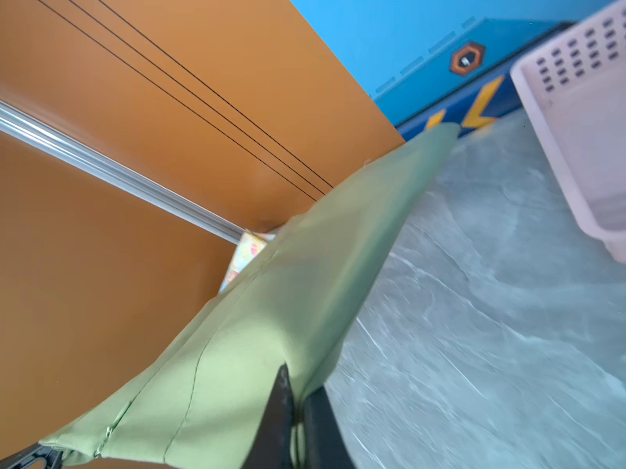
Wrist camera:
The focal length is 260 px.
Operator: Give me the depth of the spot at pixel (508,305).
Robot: Somewhere near 0.335 meters.
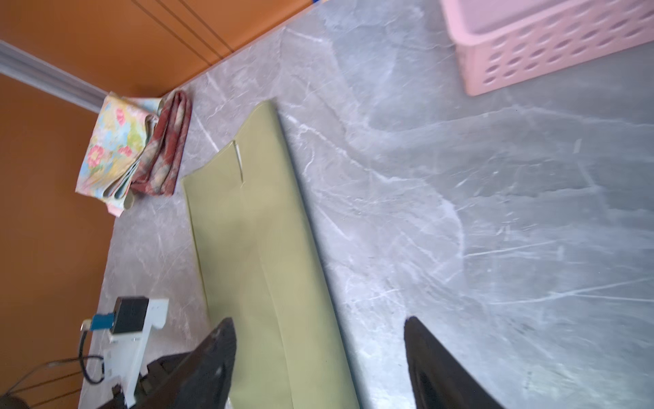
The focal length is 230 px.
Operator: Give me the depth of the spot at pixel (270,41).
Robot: Somewhere near 0.414 meters.
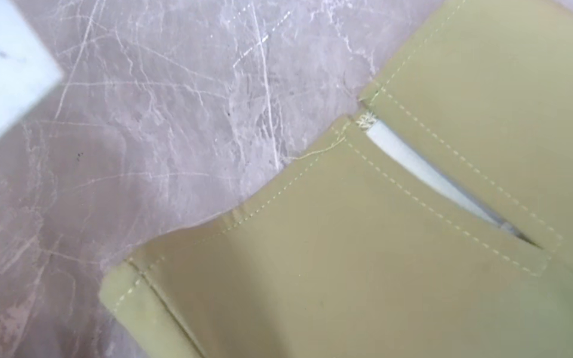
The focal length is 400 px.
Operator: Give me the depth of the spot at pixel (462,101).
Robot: Somewhere near 0.172 meters.
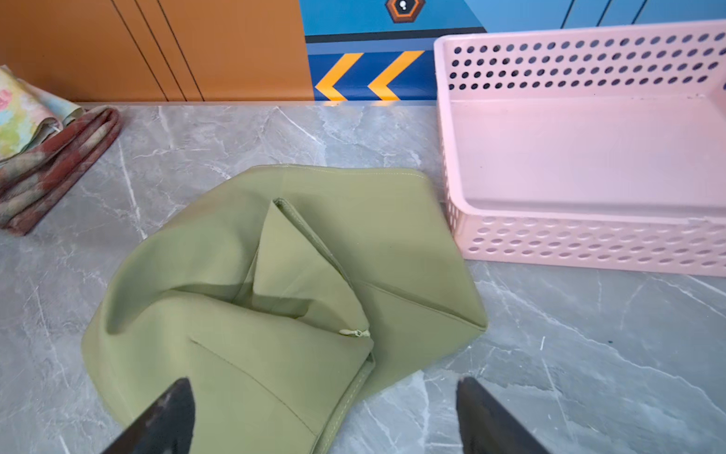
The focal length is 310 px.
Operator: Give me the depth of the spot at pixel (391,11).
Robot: Somewhere near 0.397 meters.
